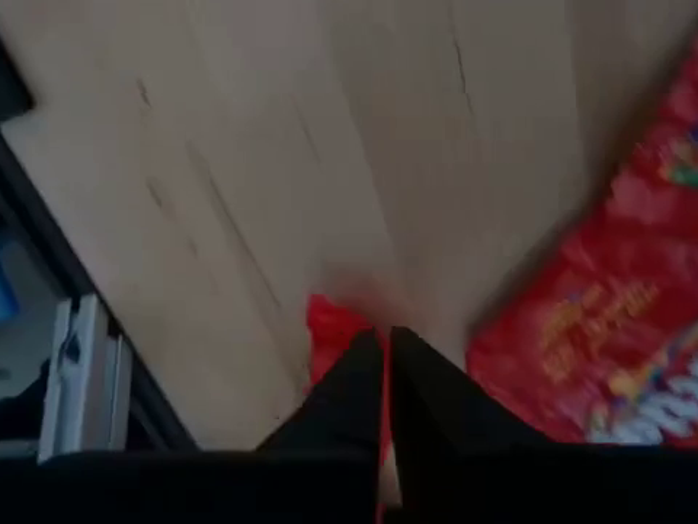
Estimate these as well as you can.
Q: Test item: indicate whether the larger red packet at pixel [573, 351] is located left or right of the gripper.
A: right
